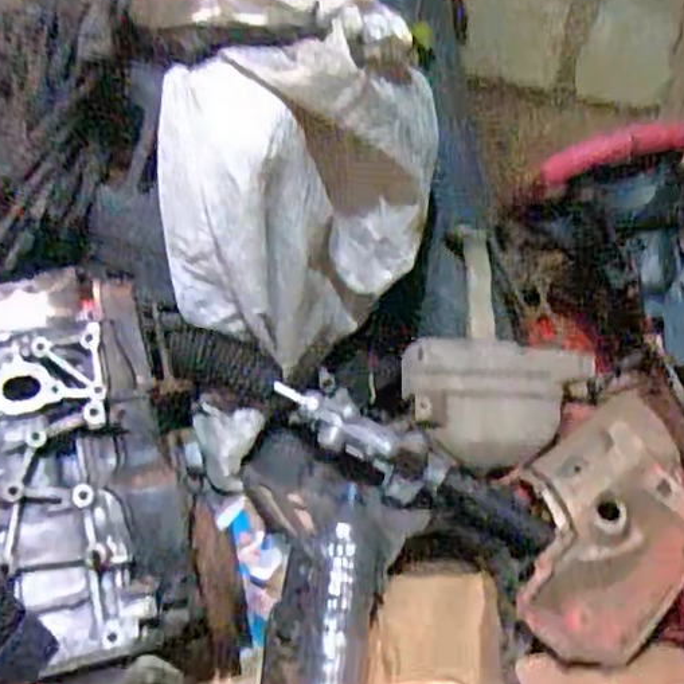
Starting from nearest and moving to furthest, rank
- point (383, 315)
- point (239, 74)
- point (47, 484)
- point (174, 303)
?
point (47, 484), point (239, 74), point (174, 303), point (383, 315)

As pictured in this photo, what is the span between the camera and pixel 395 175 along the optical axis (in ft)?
3.428

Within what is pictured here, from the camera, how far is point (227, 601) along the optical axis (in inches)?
33.93

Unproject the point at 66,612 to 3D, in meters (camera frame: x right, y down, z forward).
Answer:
(-0.283, 0.278, 0.823)

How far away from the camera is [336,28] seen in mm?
944

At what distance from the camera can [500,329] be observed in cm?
136.4

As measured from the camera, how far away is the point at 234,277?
1086 millimetres

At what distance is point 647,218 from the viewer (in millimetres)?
1161

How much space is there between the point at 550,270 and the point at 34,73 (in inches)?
33.45

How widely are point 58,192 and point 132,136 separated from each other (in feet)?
0.472

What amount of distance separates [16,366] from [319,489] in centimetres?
48.9

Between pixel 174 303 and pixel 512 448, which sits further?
pixel 512 448

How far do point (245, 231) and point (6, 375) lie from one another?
1.135ft

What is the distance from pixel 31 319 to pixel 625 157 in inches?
31.79

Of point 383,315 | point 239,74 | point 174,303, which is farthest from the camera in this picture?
point 383,315

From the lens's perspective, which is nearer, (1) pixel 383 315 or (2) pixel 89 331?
(2) pixel 89 331

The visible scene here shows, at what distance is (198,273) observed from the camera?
1083 millimetres

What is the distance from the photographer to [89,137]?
1.212 metres

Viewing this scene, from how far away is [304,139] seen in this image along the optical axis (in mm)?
993

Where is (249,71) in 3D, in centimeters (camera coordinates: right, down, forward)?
(-11.1, -32.6, 96.9)

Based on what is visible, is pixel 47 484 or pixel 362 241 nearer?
pixel 47 484

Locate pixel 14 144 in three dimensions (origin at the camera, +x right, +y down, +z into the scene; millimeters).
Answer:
(-496, -299, 1227)

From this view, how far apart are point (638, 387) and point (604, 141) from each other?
42.3 centimetres
